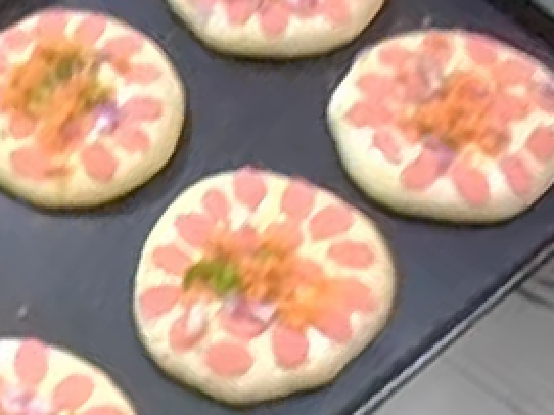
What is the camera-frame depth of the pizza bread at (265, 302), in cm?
71.9
